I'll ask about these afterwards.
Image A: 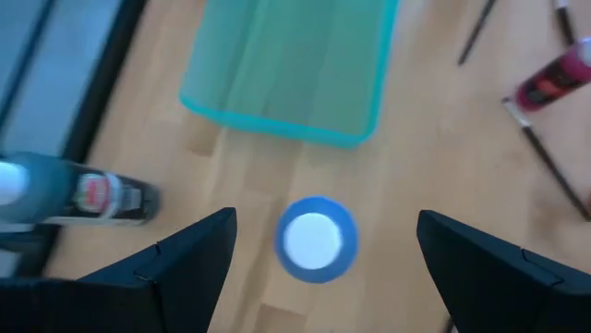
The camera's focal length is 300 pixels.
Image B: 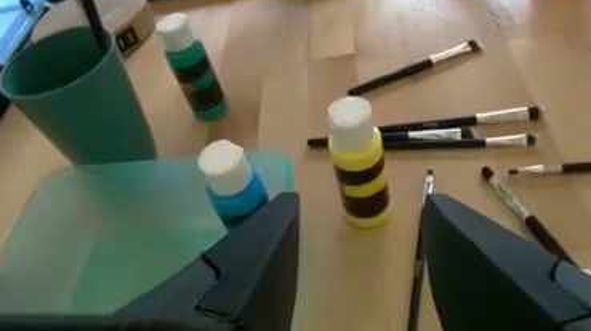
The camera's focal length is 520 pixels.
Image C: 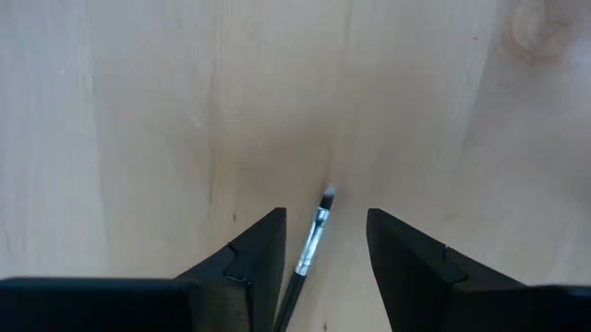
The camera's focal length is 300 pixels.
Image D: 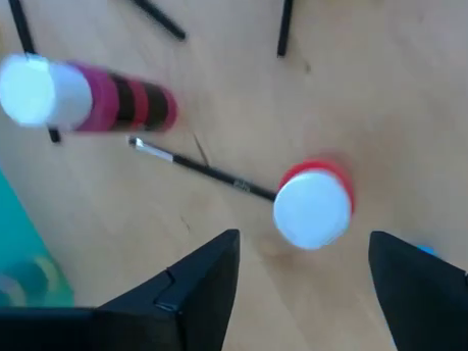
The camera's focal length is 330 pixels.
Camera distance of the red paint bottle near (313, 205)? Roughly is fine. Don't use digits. Five inches.
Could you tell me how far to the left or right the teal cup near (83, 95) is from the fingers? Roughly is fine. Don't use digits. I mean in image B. Left seven inches.
